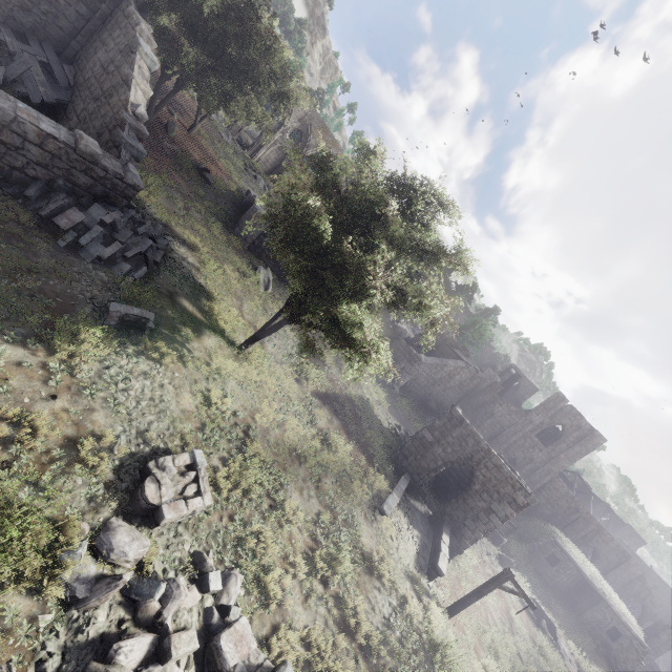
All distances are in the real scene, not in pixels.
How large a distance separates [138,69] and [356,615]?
786 inches

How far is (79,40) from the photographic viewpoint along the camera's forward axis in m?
14.5

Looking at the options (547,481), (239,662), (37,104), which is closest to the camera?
(239,662)

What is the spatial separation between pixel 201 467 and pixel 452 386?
3248 centimetres

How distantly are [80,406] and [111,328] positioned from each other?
2318 mm

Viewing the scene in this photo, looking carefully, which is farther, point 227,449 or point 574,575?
point 574,575

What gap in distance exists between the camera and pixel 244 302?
17656 mm

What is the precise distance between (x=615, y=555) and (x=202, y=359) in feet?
137

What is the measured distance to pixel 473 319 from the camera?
161ft

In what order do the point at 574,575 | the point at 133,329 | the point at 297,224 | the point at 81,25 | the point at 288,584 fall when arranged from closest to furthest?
the point at 288,584 → the point at 133,329 → the point at 297,224 → the point at 81,25 → the point at 574,575

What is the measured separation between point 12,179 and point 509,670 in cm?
2779

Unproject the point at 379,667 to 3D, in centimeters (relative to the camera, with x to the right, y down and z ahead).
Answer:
(120, 915, 928)

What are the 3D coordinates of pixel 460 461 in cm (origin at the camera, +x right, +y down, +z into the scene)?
(690, 696, 1862)

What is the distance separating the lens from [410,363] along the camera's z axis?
33344 mm

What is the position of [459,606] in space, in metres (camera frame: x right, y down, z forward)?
(5.15, 11.28, 14.02)

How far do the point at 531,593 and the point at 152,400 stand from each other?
29.0 meters

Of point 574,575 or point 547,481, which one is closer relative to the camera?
point 574,575

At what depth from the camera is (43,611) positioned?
509 cm

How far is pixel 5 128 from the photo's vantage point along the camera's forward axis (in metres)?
8.82

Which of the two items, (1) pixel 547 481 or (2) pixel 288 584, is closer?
(2) pixel 288 584

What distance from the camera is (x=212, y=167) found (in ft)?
86.5

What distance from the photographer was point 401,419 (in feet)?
94.2

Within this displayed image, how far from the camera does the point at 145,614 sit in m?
5.71
